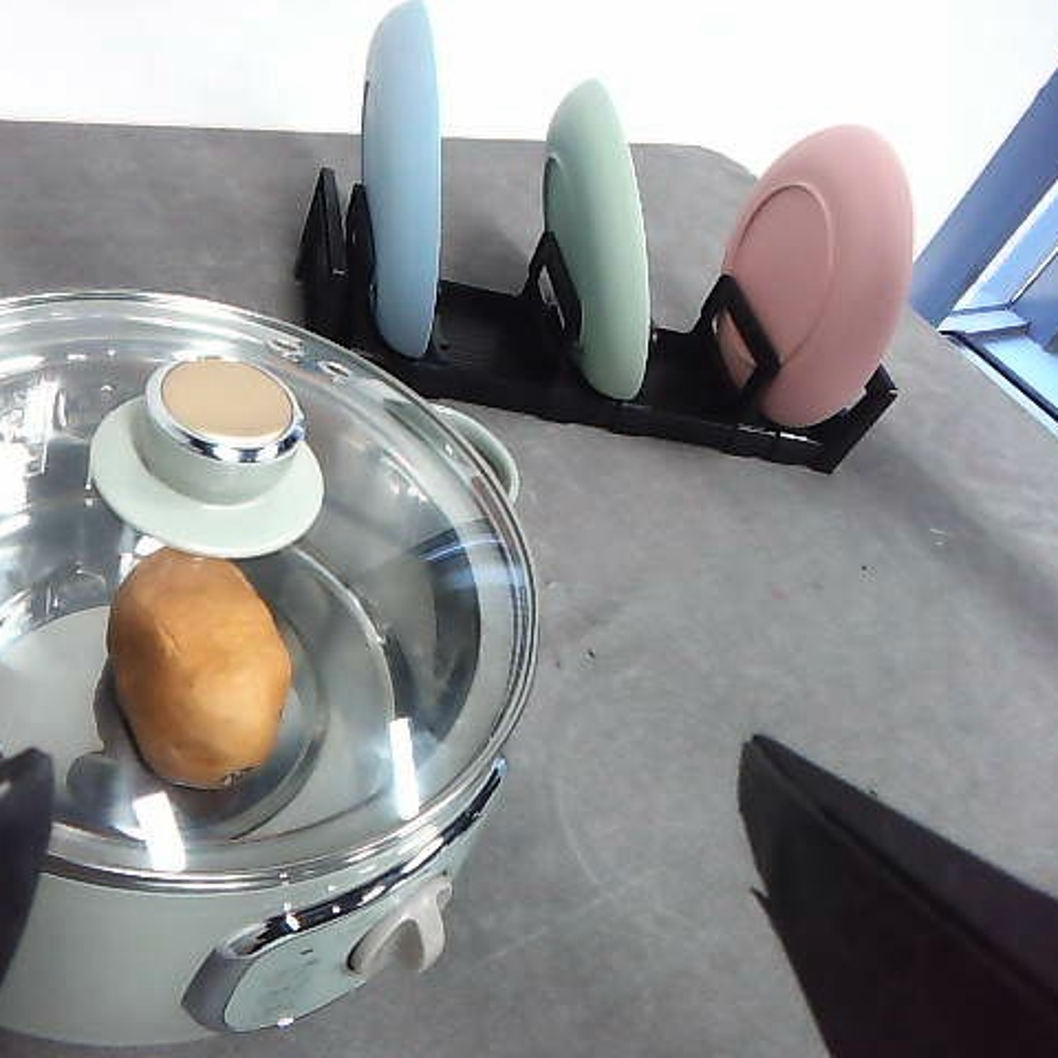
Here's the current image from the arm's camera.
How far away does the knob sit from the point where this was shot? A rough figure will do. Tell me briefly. 28 centimeters or so.
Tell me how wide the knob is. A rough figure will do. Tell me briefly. Looks like 7 centimeters.
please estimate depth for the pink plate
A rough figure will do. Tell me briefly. About 66 centimeters from the camera.
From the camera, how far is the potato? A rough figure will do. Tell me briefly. Roughly 34 centimeters from the viewpoint.
